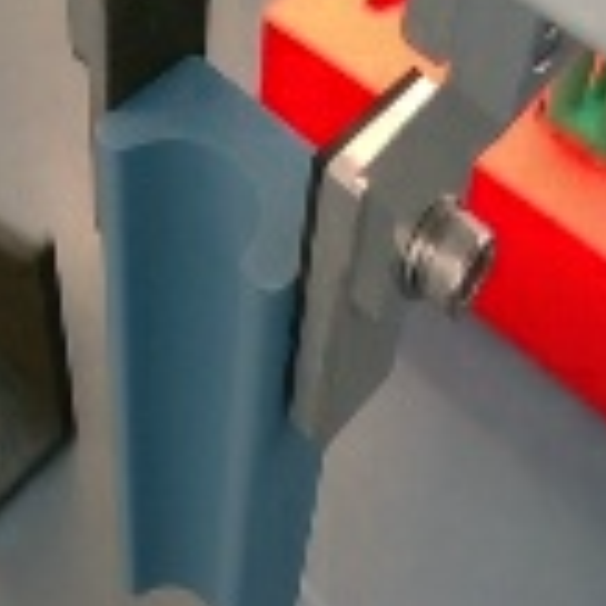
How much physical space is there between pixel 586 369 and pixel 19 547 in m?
0.212

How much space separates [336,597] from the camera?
0.291m

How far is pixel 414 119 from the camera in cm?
11.1

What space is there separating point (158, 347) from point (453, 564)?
17.5 cm

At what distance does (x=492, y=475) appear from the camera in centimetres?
32.5

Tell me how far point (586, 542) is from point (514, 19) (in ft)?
0.798

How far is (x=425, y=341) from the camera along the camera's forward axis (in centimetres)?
35.4

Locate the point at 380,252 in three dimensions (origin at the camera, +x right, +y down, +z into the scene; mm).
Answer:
(10, -4, 114)

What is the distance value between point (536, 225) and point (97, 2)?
0.747 ft

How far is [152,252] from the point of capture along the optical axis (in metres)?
0.148

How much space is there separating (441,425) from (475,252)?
0.228 metres

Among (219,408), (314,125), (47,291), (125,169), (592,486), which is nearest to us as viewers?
(125,169)

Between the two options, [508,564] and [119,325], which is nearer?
[119,325]

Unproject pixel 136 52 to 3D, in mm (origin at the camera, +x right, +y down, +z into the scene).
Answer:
(-26, -29, 137)

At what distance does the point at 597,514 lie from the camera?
0.321 m

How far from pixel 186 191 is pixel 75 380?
0.197 meters

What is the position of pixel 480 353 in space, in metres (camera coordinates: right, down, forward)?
(0.068, 0.016, 0.354)

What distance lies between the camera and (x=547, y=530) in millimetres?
315

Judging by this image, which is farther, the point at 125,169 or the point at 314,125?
the point at 314,125

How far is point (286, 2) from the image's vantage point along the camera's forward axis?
373 millimetres

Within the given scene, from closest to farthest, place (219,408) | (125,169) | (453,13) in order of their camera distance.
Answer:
(453,13)
(125,169)
(219,408)

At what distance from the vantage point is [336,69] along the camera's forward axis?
0.357 m

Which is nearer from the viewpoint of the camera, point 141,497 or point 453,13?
point 453,13
